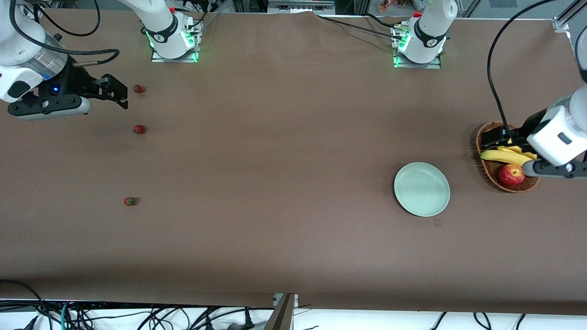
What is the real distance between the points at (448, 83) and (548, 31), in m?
0.557
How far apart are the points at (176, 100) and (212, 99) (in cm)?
14.3
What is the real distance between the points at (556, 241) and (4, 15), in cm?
151.0
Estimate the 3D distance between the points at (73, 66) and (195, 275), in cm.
70.1
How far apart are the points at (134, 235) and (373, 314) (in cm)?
84.1
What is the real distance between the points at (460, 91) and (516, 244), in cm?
60.6
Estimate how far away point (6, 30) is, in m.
0.422
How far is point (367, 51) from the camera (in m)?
1.269
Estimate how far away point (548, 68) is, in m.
1.250
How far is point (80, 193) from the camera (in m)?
1.075
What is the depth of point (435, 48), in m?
1.193
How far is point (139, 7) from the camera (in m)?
1.017
